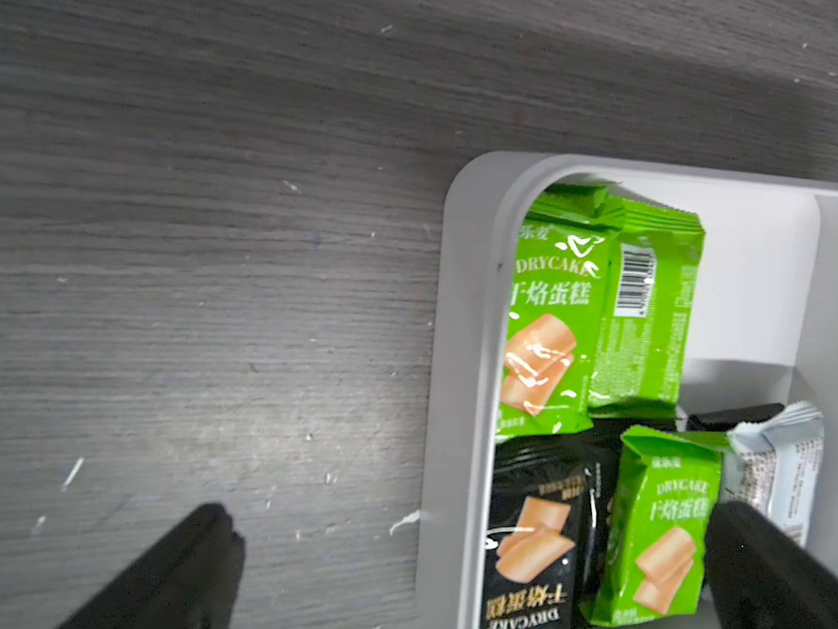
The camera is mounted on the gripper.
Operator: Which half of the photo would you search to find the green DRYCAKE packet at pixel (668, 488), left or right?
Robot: right
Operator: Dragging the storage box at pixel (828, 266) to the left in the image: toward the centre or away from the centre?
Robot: toward the centre
